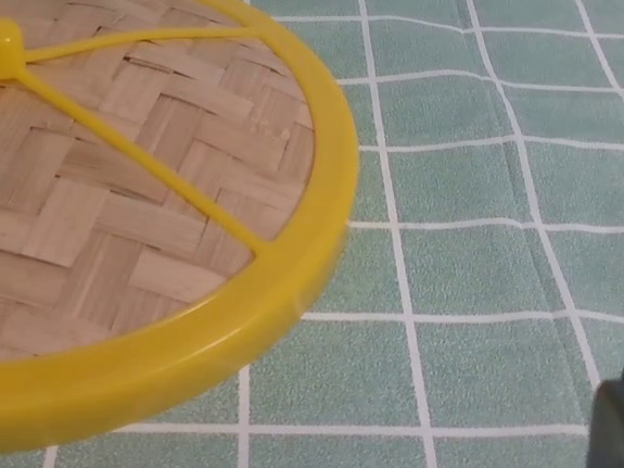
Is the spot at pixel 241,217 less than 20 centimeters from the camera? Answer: No.
